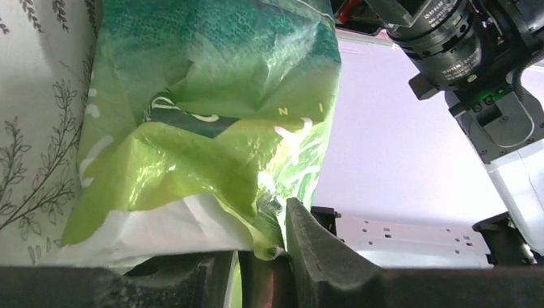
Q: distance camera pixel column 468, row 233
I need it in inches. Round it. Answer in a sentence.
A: Looking through the camera, pixel column 468, row 233 is about 18in away.
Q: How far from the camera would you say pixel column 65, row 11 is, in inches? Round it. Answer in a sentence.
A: From the viewpoint of this photo, pixel column 65, row 11 is 4in away.
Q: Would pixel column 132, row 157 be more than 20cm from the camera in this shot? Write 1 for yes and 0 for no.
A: 0
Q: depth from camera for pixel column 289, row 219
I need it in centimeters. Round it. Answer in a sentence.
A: Looking through the camera, pixel column 289, row 219 is about 11cm away.
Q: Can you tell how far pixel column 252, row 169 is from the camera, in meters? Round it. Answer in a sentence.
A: Looking through the camera, pixel column 252, row 169 is about 0.10m away.
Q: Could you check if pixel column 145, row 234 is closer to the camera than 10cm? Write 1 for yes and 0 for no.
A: 1
